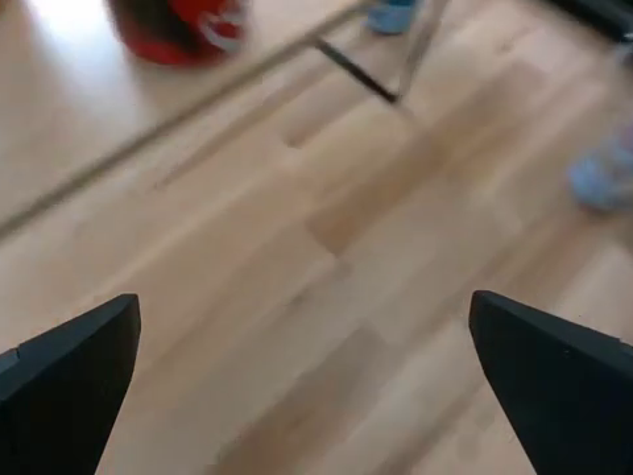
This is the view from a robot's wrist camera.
Q: Viewed in portrait after an anticlockwise quarter-turn, does the shelf board @ (0,132) lie toward the top or bottom?
[A] top [B] bottom
A: [B]
Q: If you stood opposite the camera facing the lens, which side is the red can @ (176,27) on, right or left?
[A] right [B] left
A: [A]
Q: A vertical line starts at the photo's centre and slides sideways. To reach a side edge without ever crossing the red can @ (176,27), which way should it slide, right or left?
[A] left [B] right
A: [B]
